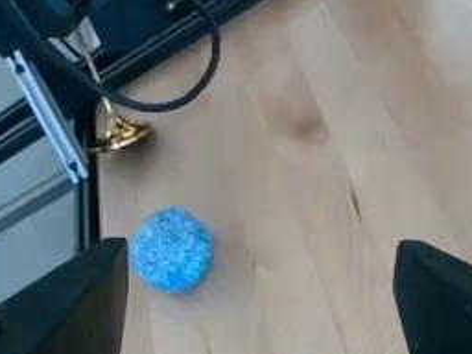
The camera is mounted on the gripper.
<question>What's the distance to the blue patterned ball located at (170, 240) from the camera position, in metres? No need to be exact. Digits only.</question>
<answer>0.46</answer>
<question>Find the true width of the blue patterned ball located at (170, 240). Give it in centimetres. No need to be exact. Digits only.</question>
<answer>6</answer>
